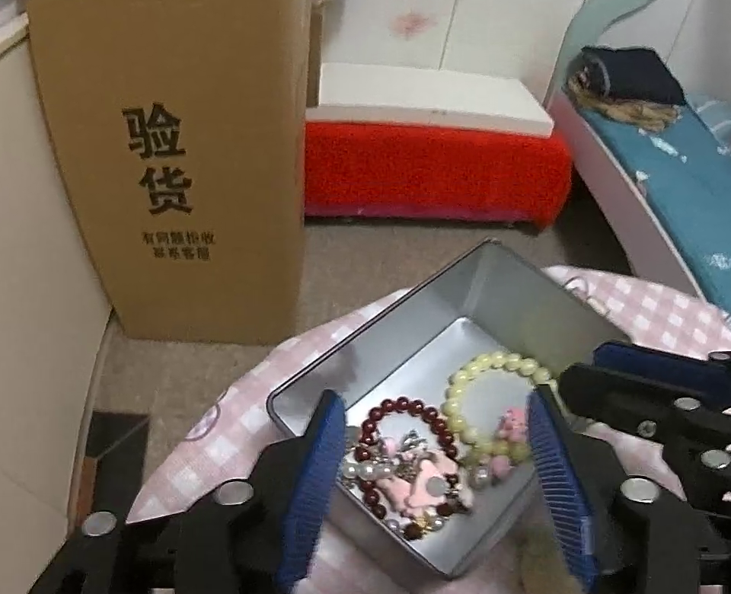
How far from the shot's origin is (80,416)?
0.872 m

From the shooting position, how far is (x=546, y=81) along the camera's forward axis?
1.374 metres

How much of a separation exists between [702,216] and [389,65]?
0.990 metres

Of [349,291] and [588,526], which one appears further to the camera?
[349,291]

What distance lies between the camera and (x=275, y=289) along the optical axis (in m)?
0.997

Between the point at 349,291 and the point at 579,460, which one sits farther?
the point at 349,291

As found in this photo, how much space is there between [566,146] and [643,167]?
24.9cm

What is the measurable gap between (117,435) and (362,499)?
94.3 cm

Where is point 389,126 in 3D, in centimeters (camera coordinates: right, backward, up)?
(5.3, -113.6, 42.9)

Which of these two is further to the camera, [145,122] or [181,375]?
[181,375]

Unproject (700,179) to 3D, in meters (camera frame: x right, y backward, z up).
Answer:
(0.902, -1.019, 0.326)

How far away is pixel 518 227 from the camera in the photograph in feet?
4.781

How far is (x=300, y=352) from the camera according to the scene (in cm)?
26.4

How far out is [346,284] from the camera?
126.5 cm

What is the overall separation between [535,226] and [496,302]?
1.313 metres

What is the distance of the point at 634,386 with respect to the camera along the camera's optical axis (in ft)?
0.413

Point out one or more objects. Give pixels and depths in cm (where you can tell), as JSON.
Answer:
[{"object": "pale yellow bead bracelet", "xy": [494, 365]}, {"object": "dark red bead bracelet", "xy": [399, 415]}, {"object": "pale green jade-like pendant", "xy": [544, 568], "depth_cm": 18.2}, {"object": "silver tin box", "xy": [441, 308]}, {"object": "red bench", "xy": [433, 156], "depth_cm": 117.9}, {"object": "tall cardboard box", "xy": [174, 126], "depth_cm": 68.5}]

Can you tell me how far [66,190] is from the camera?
0.770m
